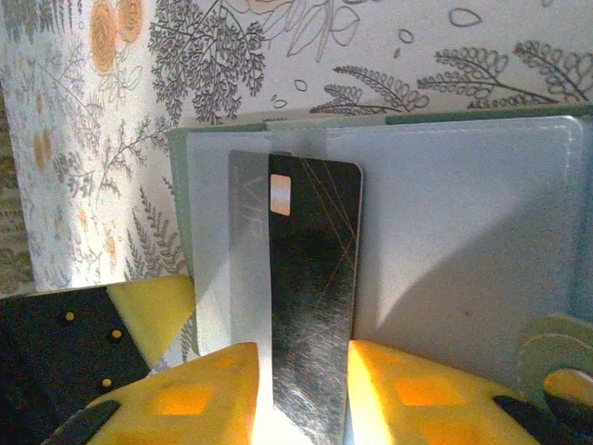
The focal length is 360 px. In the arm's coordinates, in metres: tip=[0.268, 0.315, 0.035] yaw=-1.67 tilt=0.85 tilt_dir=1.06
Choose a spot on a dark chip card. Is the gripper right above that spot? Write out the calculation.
Dark chip card: pixel (310, 306)
Going straight down, the gripper lands at: (325, 349)
Gap right in the image ≈ -0.004 m
Gap up in the image ≈ 0.011 m
Image right, in the arm's axes = (cos(yaw), sin(yaw)) = (cos(-1.67), sin(-1.67)) = (-0.099, -0.995)
Image up, in the arm's axes = (-sin(yaw), cos(yaw)) = (0.995, -0.099)
Move = gap right * image right + gap up * image up = -0.004 * (-0.099, -0.995) + 0.011 * (0.995, -0.099) = (0.011, 0.003) m
New position = tip + move = (0.268, 0.315) + (0.011, 0.003) = (0.279, 0.318) m
Length of the move = sqrt(0.011^2 + 0.003^2) = 0.011 m
Lined up (within 0.02 m)? 0.011 < 0.02, so yes
